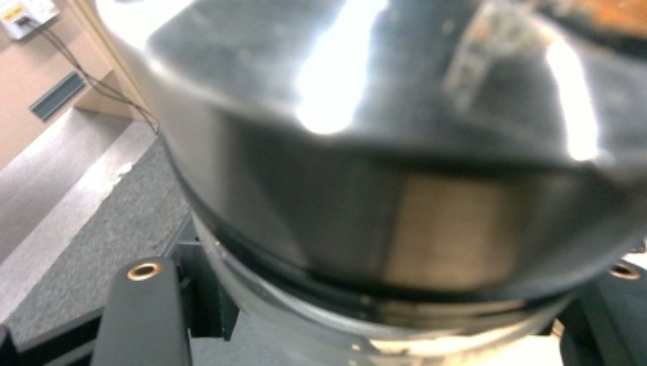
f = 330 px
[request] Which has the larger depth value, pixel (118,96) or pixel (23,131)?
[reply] pixel (118,96)
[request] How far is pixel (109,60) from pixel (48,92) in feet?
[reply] 0.8
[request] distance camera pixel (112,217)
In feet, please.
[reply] 4.3
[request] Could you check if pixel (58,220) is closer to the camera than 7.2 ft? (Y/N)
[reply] Y
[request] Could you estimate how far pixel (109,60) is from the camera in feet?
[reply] 4.4
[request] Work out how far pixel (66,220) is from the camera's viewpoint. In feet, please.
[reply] 4.4
